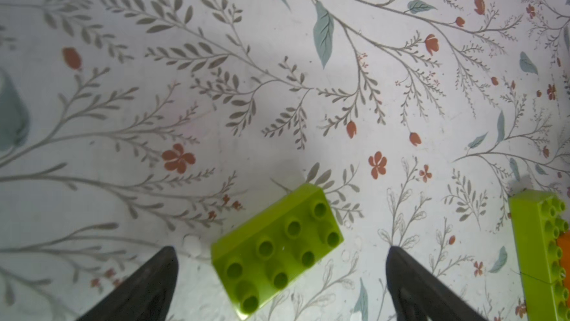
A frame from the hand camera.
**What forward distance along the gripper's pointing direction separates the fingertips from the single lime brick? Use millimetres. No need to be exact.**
6 mm.

